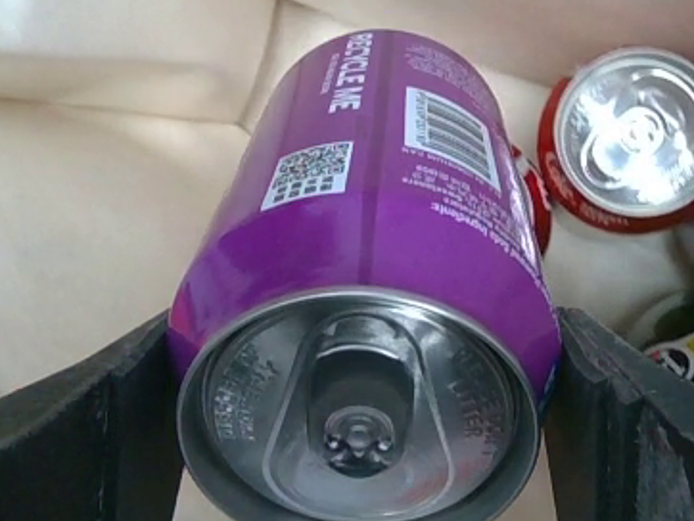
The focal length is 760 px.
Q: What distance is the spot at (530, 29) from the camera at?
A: 309 mm
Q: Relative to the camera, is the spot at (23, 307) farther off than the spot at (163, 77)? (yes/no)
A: No
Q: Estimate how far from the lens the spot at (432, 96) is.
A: 146 mm
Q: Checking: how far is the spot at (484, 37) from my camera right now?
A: 326 mm
